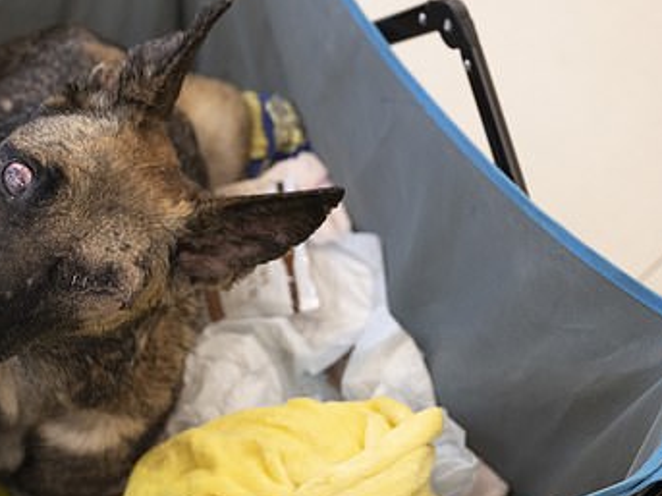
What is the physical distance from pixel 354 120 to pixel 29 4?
2.02 ft

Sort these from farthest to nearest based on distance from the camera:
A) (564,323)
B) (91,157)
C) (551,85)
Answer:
1. (551,85)
2. (564,323)
3. (91,157)

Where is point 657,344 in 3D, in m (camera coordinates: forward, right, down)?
(1.42, 0.35, 0.11)

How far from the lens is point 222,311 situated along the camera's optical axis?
199 centimetres

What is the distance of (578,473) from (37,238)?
0.75m

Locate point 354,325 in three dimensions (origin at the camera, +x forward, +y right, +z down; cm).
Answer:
(194, 3, 12)

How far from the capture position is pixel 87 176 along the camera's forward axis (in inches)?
50.9

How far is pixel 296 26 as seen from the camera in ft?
6.32

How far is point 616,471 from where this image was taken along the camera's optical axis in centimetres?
150

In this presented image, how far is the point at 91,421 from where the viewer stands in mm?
1630

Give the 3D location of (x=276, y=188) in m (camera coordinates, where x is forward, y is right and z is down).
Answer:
(1.98, -0.08, -0.09)

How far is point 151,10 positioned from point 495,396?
3.00 feet

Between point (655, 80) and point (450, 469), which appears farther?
point (655, 80)

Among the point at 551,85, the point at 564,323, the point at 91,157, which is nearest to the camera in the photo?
the point at 91,157

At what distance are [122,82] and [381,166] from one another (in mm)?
533

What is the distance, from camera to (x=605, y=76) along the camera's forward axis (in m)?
2.67

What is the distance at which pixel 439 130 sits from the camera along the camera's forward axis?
1.63 m

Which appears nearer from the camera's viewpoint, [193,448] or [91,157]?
[91,157]

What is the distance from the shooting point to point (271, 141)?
2.07 meters

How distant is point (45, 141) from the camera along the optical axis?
1.32 m

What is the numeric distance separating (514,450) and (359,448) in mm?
254

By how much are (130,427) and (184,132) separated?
1.51 ft

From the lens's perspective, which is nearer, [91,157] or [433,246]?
[91,157]
